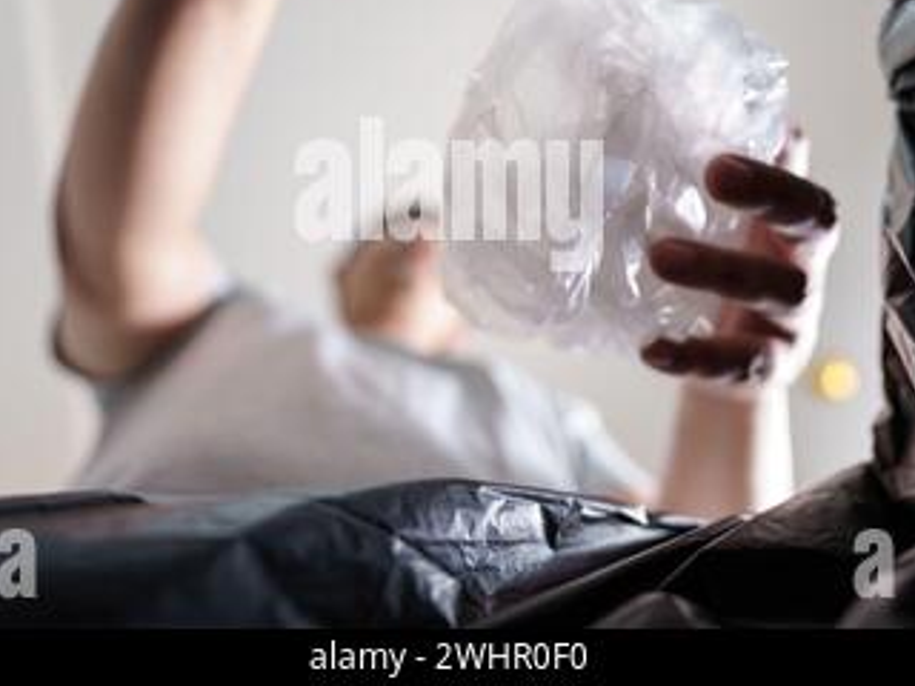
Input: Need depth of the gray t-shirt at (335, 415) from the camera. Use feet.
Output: around 5.0 ft
